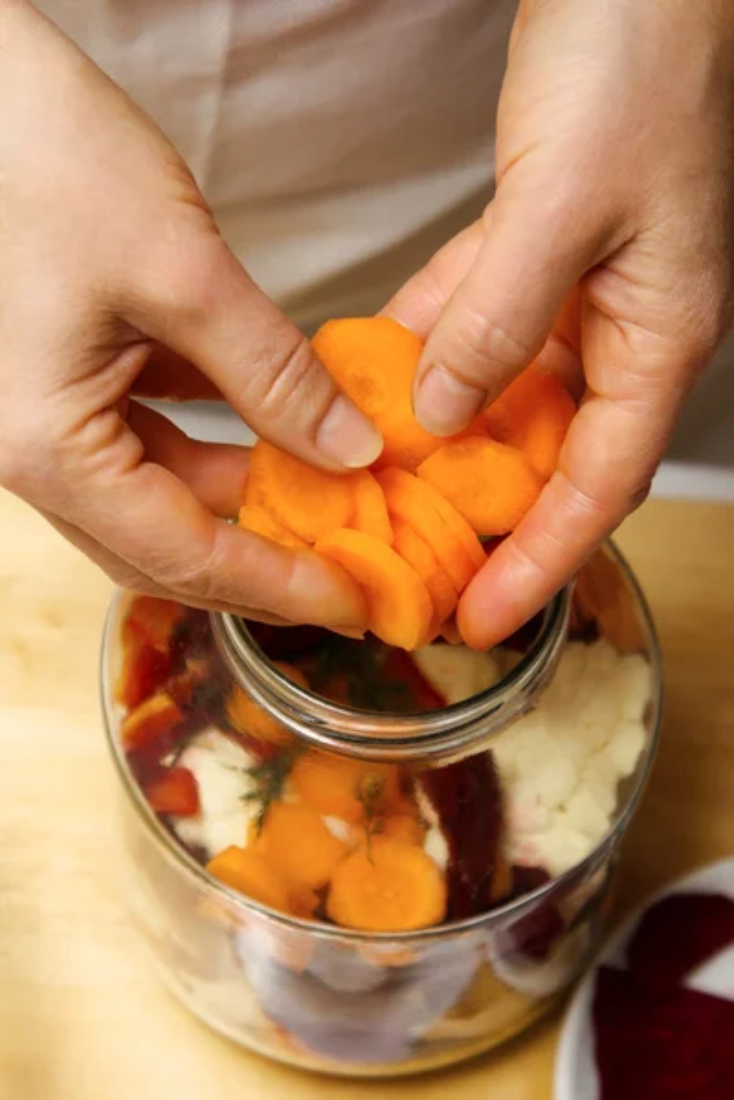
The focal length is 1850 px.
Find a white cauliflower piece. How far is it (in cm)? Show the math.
Location: (217, 792)
Endpoints: (211, 857), (219, 730)
Size in pixels = √((219 − 211)² + (857 − 730)²) = 127 px
True size ≈ 3.5 cm
Distance from the camera = focal length × true size ÷ size in pixels = 1850 × 3.5 ÷ 127 = 51.0 cm
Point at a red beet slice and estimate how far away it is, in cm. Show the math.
Location: (468, 829)
Endpoints: (465, 761), (472, 915)
Size in pixels = √((472 − 465)² + (915 − 761)²) = 154 px
True size ≈ 4.2 cm
Distance from the camera = focal length × true size ÷ size in pixels = 1850 × 4.2 ÷ 154 = 50.5 cm
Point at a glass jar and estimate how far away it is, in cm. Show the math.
Location: (450, 957)
Endpoints: (169, 985), (659, 693)
Size in pixels = √((659 − 169)² + (985 − 693)²) = 570 px
True size ≈ 16.2 cm
Distance from the camera = focal length × true size ÷ size in pixels = 1850 × 16.2 ÷ 570 = 52.6 cm
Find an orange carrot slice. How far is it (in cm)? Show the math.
Location: (378, 380)
Endpoints: (347, 318), (419, 462)
Size in pixels = √((419 − 347)² + (462 − 318)²) = 161 px
True size ≈ 4.1 cm
Distance from the camera = focal length × true size ÷ size in pixels = 1850 × 4.1 ÷ 161 = 47.1 cm
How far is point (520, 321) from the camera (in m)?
0.451
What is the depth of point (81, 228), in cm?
43.4
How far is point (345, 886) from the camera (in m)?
0.495
